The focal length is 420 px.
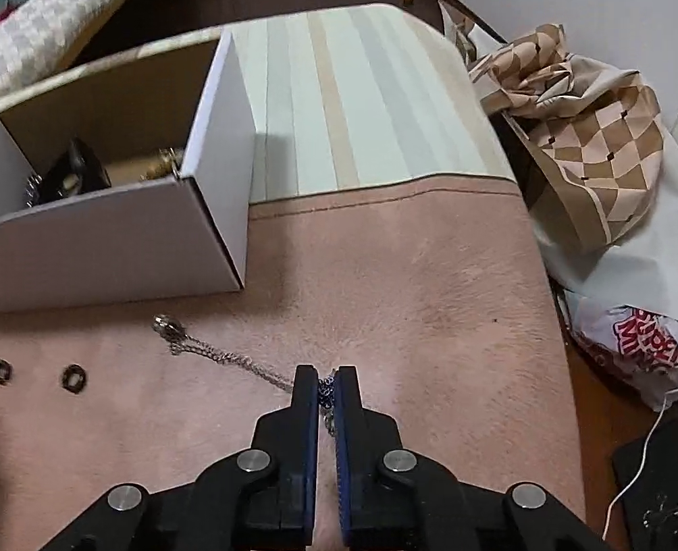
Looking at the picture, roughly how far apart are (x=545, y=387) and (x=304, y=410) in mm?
109

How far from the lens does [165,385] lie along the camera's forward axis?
16.2 centimetres

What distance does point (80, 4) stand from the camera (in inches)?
24.94

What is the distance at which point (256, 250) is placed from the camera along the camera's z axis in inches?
7.81

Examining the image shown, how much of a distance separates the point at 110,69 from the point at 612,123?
678 millimetres

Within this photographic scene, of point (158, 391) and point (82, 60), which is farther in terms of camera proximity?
point (82, 60)

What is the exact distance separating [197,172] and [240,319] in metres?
0.072

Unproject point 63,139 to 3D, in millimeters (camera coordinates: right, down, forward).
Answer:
(-186, -92, 226)

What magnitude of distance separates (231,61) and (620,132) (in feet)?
2.022

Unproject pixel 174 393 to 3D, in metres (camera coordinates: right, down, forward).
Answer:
(-0.069, 0.050, 0.161)

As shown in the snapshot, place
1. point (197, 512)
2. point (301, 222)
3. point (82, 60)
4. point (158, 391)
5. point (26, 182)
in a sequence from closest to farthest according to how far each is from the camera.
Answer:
point (197, 512)
point (158, 391)
point (301, 222)
point (26, 182)
point (82, 60)

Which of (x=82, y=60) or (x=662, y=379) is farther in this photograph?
(x=82, y=60)

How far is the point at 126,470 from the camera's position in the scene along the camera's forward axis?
142 mm

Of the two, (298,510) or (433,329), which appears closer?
(298,510)

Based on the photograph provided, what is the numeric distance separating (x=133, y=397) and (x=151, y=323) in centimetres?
3.6

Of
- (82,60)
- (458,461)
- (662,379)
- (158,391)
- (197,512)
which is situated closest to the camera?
(197,512)

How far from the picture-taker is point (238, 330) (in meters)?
0.175

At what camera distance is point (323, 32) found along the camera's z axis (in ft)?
1.062

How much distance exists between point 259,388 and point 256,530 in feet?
0.324

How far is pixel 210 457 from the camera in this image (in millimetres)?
145

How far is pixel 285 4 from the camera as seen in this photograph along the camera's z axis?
148.9 cm

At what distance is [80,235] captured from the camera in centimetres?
14.2

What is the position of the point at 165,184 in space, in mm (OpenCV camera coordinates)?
(-57, -30, 127)
